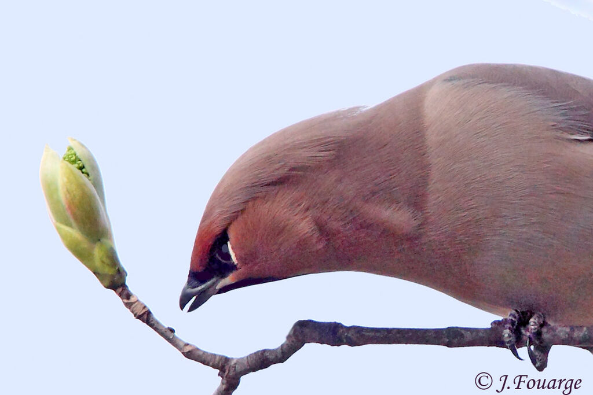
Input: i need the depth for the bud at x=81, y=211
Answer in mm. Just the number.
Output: 237
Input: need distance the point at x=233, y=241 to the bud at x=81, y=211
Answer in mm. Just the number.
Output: 51
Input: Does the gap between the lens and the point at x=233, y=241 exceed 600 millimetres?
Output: Nope
